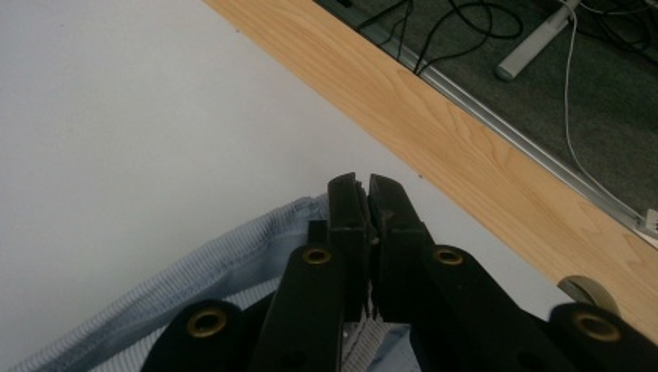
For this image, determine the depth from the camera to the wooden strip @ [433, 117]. From where the picture was taken, the wooden strip @ [433, 117] is about 30.2 cm away.
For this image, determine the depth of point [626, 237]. From where the picture was taken, point [626, 237] is about 27.3 cm away.
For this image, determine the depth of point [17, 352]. From where the picture was taken, point [17, 352] is about 17.8 cm away.
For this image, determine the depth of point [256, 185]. From where the picture was taken, point [256, 185] is about 23.4 cm away.
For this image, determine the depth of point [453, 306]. From where the picture was taken, point [453, 306] is about 5.9 cm away.
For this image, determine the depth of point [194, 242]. From where the picture was taken, point [194, 242] is about 21.2 cm away.
